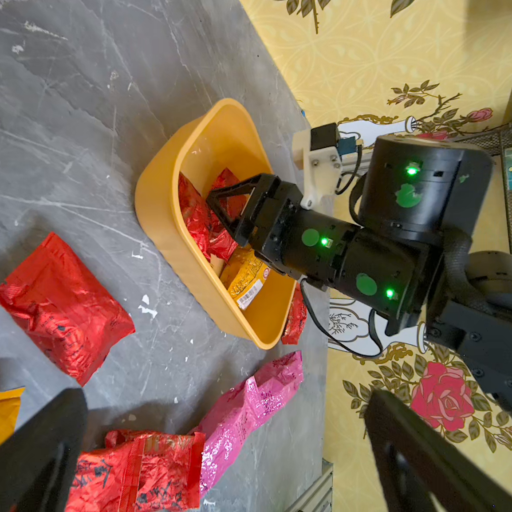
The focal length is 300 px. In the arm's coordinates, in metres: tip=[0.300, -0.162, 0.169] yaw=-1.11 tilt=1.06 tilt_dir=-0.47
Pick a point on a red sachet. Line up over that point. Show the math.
Red sachet: pixel (51, 294)
Where the gripper would land: (7, 336)
Gap right in the picture ≈ 0.012 m
Gap up in the picture ≈ 0.025 m
Picture right, in the arm's axes = (cos(yaw), sin(yaw)) = (cos(-1.11), sin(-1.11)) = (0.445, -0.896)
Picture up, in the arm's axes = (-sin(yaw), cos(yaw)) = (0.896, 0.445)
Move = gap right * picture right + gap up * picture up = 0.012 * (0.445, -0.896) + 0.025 * (0.896, 0.445) = (0.028, 0.000) m
Target = tip + move = (0.300, -0.162) + (0.028, 0.000) = (0.328, -0.162) m
Distance to move = sqrt(0.028^2 + 0.000^2) = 0.028 m
Lined up before moving (within 0.02 m)? 0.028 >= 0.02, so no
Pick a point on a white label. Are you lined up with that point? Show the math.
White label: pixel (255, 287)
Where the gripper would land: (7, 336)
Gap right in the picture ≈ 0.256 m
Gap up in the picture ≈ 0.015 m
Picture right, in the arm's axes = (cos(yaw), sin(yaw)) = (cos(-1.11), sin(-1.11)) = (0.445, -0.896)
Picture up, in the arm's axes = (-sin(yaw), cos(yaw)) = (0.896, 0.445)
Move = gap right * picture right + gap up * picture up = 0.256 * (0.445, -0.896) + 0.015 * (0.896, 0.445) = (0.127, -0.223) m
Target = tip + move = (0.300, -0.162) + (0.127, -0.223) = (0.427, -0.385) m
Distance to move = sqrt(0.127^2 + (-0.223)^2) = 0.257 m
Lined up (within 0.02 m)? 0.257 >= 0.02, so no
